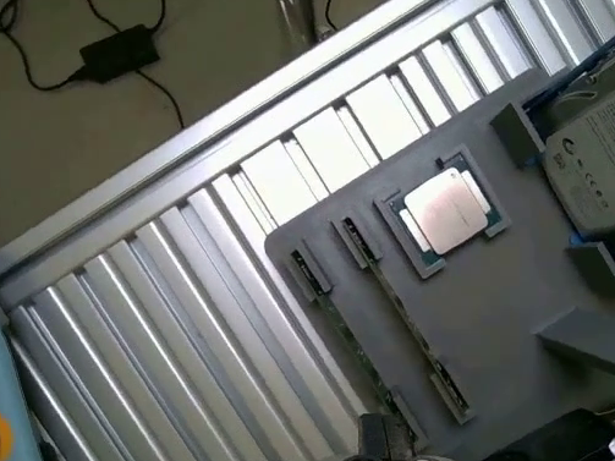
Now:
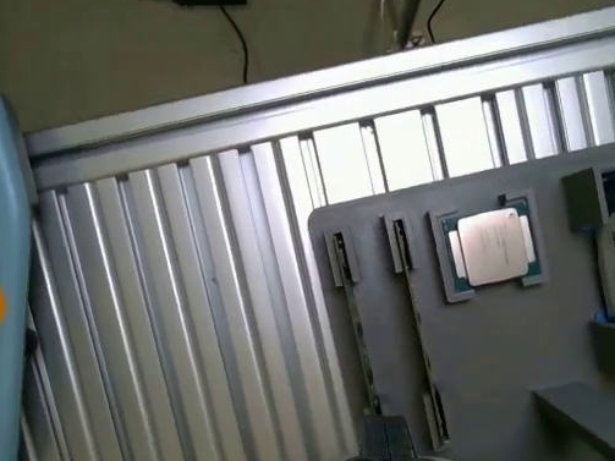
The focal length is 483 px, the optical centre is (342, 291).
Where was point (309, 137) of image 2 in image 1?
[239, 170]
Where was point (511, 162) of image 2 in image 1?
[437, 124]
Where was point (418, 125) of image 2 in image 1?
[336, 121]
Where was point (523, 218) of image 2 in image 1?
[465, 173]
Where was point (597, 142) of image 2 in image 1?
[512, 75]
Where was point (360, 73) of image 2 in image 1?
[264, 94]
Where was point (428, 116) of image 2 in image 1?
[343, 109]
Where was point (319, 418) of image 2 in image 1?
[343, 430]
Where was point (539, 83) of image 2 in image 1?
[437, 40]
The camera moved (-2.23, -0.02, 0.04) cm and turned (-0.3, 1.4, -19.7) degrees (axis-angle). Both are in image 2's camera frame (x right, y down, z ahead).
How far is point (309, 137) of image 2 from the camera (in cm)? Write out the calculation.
Same point in image 1: (239, 170)
Lens distortion: small
Without the rotation = (239, 170) rotated by (0.3, -1.4, 19.7) degrees = (274, 137)
Disparity in x = 274 - 309 = -35 px
Pixels from centre = 274 - 342 = -68 px
Depth = (focal length * move right - pixels from centre * move ahead) / disparity = (483 * (-2.23) - (-68) * 0.04) / (-35) = (-1077.09 - (-2.72)) / (-35) = -1074.37 / (-35) = 30.7 cm
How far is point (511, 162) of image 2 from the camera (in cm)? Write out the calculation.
Same point in image 1: (437, 124)
Lens distortion: small
Without the rotation = (437, 124) rotated by (0.3, -1.4, 19.7) degrees = (476, 162)
Disparity in x = 476 - 511 = -35 px
Pixels from centre = 476 - 342 = 134 px
Depth = (focal length * move right - pixels from centre * move ahead) / disparity = (483 * (-2.23) - 134 * 0.04) / (-35) = (-1077.09 - 5.36) / (-35) = -1082.45 / (-35) = 30.9 cm
